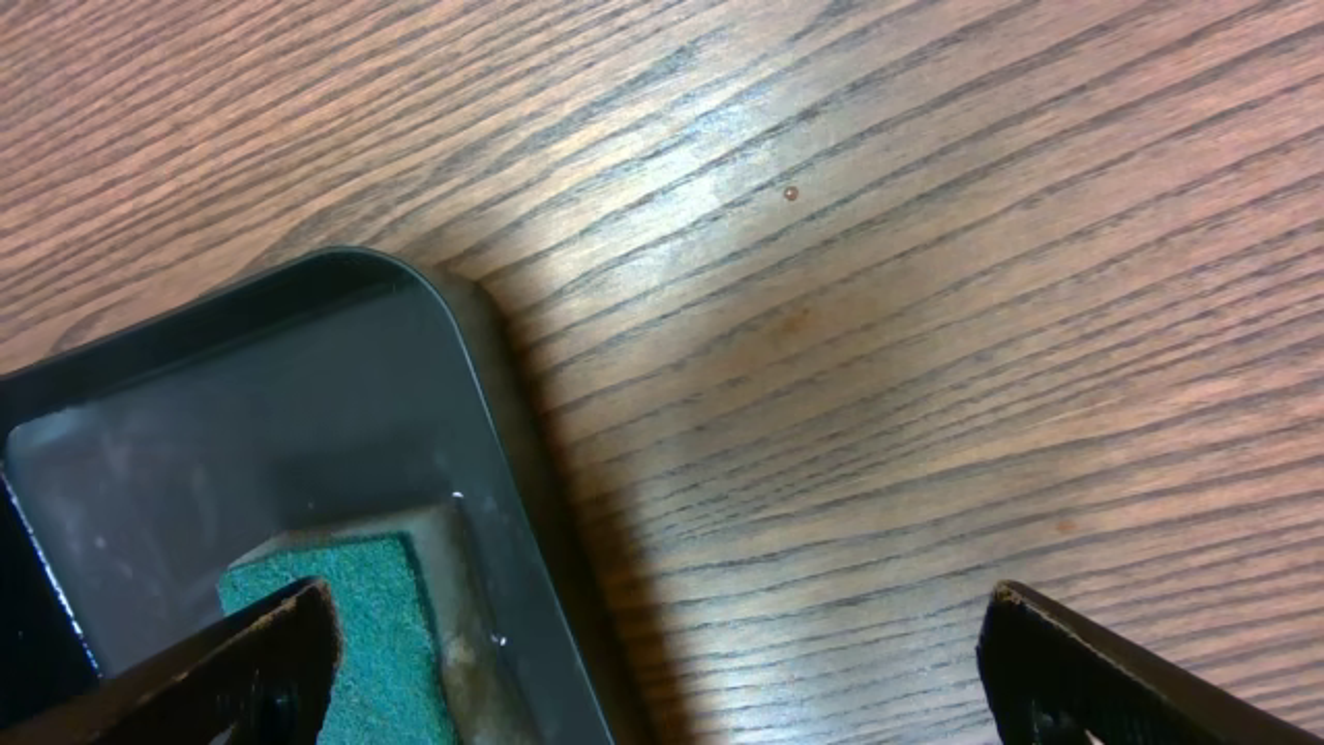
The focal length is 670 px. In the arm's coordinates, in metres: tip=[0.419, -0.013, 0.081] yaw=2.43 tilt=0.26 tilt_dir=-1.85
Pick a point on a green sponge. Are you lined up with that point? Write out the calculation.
Green sponge: pixel (387, 704)
Going straight down, the gripper lands at: (693, 439)
Offset right in the picture ≈ -0.076 m
Offset up in the picture ≈ -0.067 m
Picture right, in the arm's axes = (cos(yaw), sin(yaw)) = (cos(2.43), sin(2.43)) = (-0.757, 0.653)
Picture up, in the arm's axes = (-sin(yaw), cos(yaw)) = (-0.653, -0.757)
Move = offset right × picture right + offset up × picture up = -0.076 × (-0.757, 0.653) + (-0.067) × (-0.653, -0.757) = (0.101, 0.001) m
Target = tip + move = (0.419, -0.013) + (0.101, 0.001) = (0.520, -0.012) m
Length of the move = √(0.101² + 0.001²) = 0.101 m
Lined up (within 0.02 m)? 0.101 ≥ 0.02, so no
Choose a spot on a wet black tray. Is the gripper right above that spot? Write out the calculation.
Wet black tray: pixel (311, 402)
Going straight down, the gripper lands at: (693, 439)
Offset right in the picture ≈ -0.109 m
Offset up in the picture ≈ 0.006 m
Picture right, in the arm's axes = (cos(yaw), sin(yaw)) = (cos(2.43), sin(2.43)) = (-0.757, 0.653)
Picture up, in the arm's axes = (-sin(yaw), cos(yaw)) = (-0.653, -0.757)
Move = offset right × picture right + offset up × picture up = -0.109 × (-0.757, 0.653) + 0.006 × (-0.653, -0.757) = (0.079, -0.076) m
Target = tip + move = (0.419, -0.013) + (0.079, -0.076) = (0.498, -0.089) m
Length of the move = √(0.079² + (-0.076)²) = 0.110 m
Lined up (within 0.02 m)? 0.110 ≥ 0.02, so no
